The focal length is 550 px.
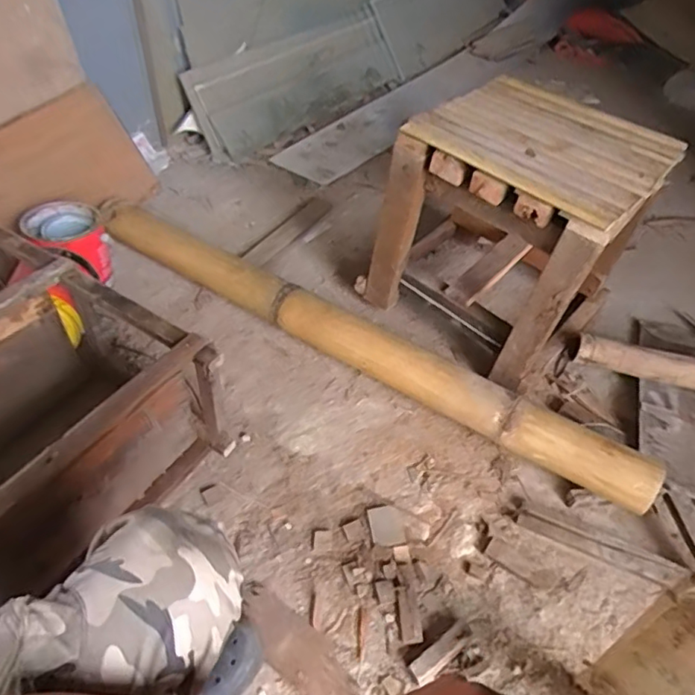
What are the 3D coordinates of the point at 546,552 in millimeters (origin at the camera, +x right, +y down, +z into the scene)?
(316, 327, 875)

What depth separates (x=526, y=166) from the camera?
34.90 inches

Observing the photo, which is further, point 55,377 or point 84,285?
point 55,377

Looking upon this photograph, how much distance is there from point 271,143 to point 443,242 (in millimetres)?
678

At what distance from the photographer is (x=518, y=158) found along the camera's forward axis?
0.903 m

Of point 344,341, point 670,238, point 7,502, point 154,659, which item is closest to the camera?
point 154,659

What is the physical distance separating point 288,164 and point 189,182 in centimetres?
29.3

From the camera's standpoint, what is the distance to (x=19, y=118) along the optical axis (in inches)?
44.08

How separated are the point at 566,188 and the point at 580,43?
2.071 m

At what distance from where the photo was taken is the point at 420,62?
226.4 centimetres

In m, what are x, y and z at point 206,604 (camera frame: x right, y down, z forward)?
(-0.099, 0.180, 0.386)

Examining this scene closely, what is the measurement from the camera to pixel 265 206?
143.1 cm

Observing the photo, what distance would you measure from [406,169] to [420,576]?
67.8 centimetres

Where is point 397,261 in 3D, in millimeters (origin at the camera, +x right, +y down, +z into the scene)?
(101, -172, 1099)

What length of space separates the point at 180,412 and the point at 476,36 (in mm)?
2228

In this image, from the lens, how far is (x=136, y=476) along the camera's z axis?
0.862 metres

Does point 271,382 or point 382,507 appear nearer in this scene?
point 382,507

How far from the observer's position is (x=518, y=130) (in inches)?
37.76

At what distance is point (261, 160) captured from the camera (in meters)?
1.624

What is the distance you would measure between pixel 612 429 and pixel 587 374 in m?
0.141

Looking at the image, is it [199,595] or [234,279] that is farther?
[234,279]

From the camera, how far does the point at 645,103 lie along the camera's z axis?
208.6 cm

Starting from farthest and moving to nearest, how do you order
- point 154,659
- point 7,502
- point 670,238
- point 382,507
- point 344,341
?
point 670,238, point 344,341, point 382,507, point 7,502, point 154,659
